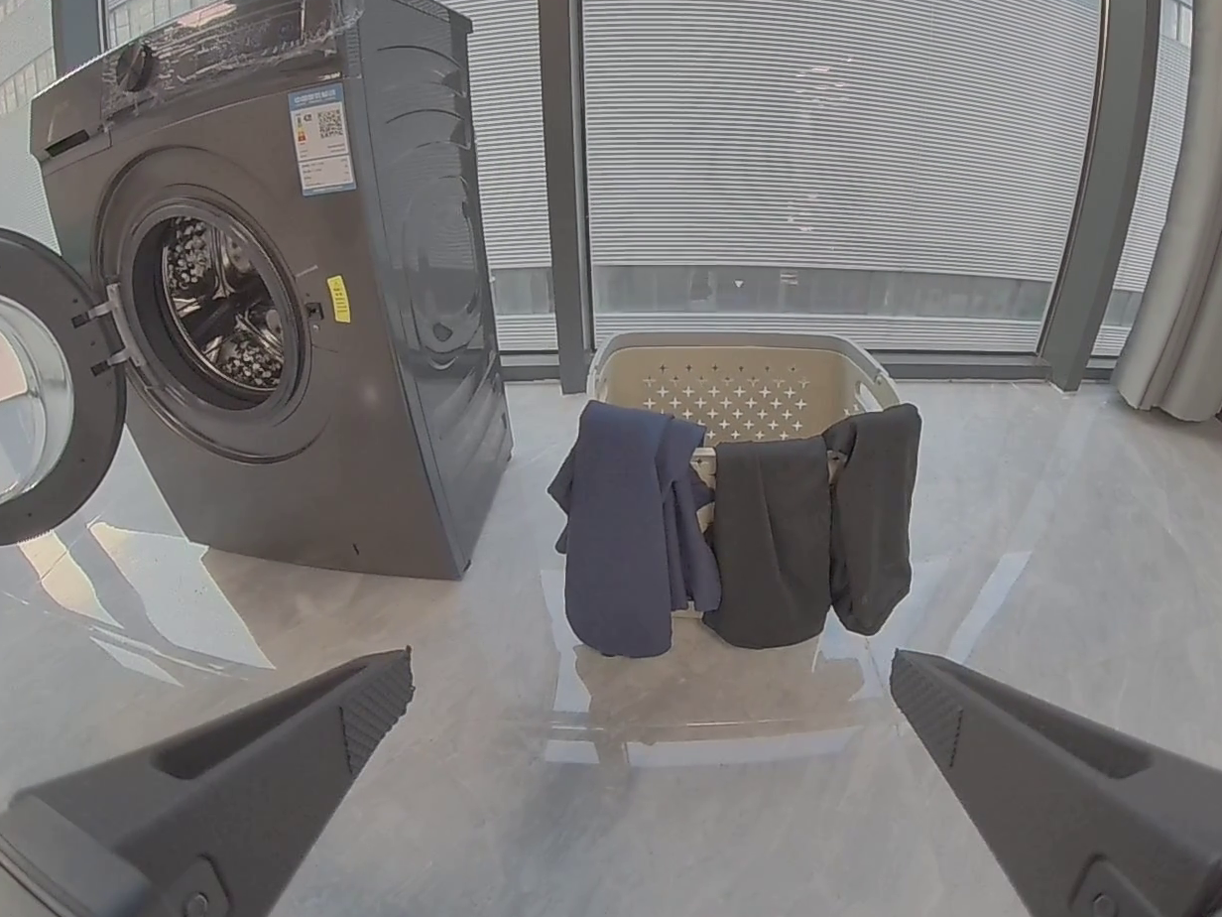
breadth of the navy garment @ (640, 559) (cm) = 16.2
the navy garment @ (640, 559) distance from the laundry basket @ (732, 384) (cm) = 33.7
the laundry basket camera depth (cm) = 79.3
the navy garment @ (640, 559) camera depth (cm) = 56.6
